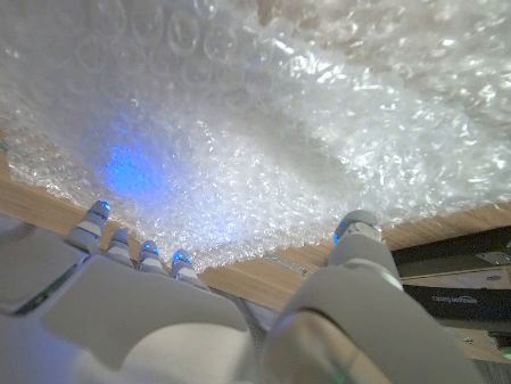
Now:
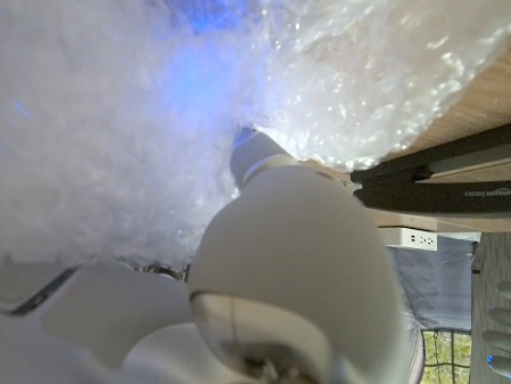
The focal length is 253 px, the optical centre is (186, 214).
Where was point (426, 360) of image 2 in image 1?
out of view
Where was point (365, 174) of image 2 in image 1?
hidden
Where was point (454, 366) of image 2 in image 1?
out of view
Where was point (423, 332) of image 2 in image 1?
out of view
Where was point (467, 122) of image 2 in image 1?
[426, 229]
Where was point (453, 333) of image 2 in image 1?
out of view
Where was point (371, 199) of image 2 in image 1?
hidden
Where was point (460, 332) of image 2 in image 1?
out of view
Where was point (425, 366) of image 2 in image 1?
out of view
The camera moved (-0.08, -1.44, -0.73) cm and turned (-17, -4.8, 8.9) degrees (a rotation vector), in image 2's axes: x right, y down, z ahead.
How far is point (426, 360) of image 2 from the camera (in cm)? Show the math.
In image 1: out of view, so can't triangulate
Estimated depth ≈ 66.6 cm
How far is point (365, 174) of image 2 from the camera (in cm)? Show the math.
In image 1: hidden, so can't triangulate
Estimated depth ≈ 27.0 cm
